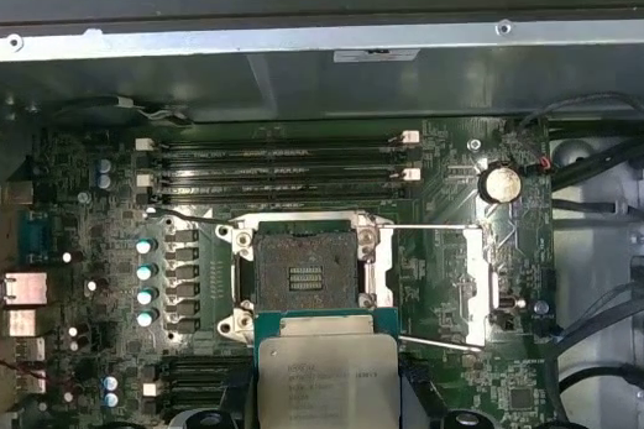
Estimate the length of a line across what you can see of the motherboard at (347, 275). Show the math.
Actual size: about 29.9 cm
Edge pixels: (8, 274), (554, 277)
Size in pixels = sqrt((554 - 8)^2 + (277 - 274)^2) = 546 px
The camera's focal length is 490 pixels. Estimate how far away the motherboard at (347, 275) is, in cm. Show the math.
Depth = focal length * actual size / size in pixels = 490 * 29.9 / 546 = 26.8 cm
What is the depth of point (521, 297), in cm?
27.8
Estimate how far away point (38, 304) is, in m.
0.261
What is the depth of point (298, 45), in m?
0.137
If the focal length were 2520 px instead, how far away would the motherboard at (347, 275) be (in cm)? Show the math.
Depth = focal length * actual size / size in pixels = 2520 * 29.9 / 546 = 138.0 cm
